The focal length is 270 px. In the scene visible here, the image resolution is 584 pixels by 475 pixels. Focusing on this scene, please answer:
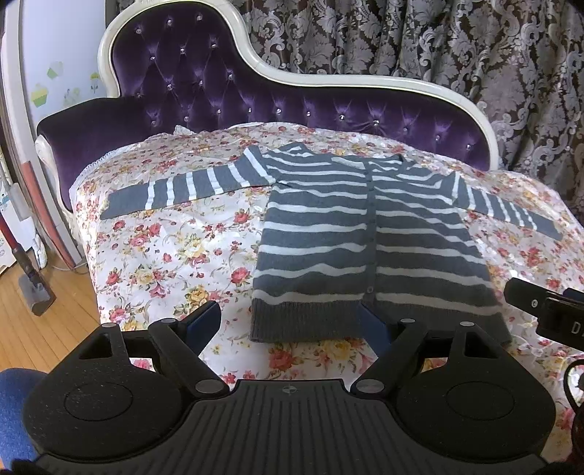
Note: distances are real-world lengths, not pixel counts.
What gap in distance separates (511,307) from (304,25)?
33.47 inches

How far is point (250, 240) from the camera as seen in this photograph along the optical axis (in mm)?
356

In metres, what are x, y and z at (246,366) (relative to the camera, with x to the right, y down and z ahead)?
(-0.037, 0.106, 0.219)

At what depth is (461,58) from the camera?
19.63 inches

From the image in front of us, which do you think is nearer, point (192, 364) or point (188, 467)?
point (188, 467)

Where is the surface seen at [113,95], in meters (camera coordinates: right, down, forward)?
(-0.538, -0.457, 0.616)

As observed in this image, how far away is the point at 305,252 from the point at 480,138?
0.663m

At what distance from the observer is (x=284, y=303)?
0.875ft

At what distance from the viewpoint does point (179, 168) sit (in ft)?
1.666

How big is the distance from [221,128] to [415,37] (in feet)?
2.086

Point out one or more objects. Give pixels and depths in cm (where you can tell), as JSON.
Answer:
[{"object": "wooden floor", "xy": [44, 329]}, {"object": "floral sheet", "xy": [175, 249], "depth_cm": 34.9}]

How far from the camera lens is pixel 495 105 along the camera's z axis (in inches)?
20.89

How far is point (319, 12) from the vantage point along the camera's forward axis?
0.536m

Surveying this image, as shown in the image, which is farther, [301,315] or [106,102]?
[106,102]

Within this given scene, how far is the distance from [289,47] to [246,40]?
0.430 ft

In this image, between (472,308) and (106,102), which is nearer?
(472,308)

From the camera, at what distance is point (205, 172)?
474 millimetres

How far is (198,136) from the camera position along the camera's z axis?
66.6cm
